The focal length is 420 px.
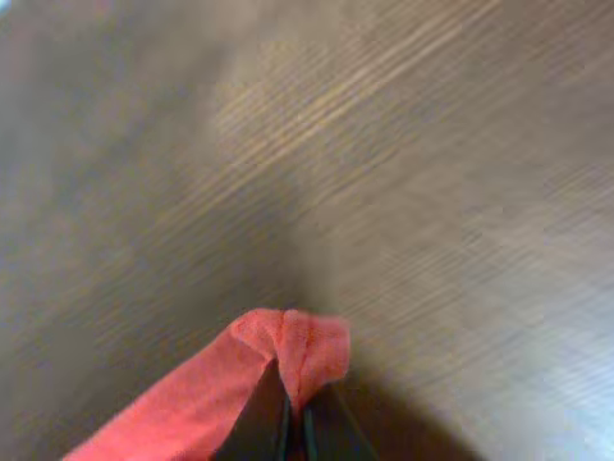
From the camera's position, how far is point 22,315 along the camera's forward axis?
0.175 meters

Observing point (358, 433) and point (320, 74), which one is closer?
point (358, 433)

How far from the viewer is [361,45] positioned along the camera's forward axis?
144 mm

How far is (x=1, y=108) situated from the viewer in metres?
0.188

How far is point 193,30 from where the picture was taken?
0.163 meters

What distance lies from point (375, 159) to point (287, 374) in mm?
82

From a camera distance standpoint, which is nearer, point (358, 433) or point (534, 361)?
point (358, 433)

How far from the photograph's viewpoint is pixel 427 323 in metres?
0.132

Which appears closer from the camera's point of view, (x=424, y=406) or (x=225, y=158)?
(x=424, y=406)

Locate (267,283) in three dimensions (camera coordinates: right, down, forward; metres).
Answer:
(-0.014, 0.019, 0.147)

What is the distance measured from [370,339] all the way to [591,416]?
6.4cm

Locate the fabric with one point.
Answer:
[292,346]

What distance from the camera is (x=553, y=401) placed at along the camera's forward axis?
0.121 meters

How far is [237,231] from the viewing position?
151 millimetres

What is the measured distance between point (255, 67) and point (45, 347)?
0.471 feet

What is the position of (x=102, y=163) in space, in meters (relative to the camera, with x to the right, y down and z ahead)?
(-0.085, -0.028, 0.170)

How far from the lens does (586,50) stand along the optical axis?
12.6 centimetres

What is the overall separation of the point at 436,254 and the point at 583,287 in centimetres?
4.2
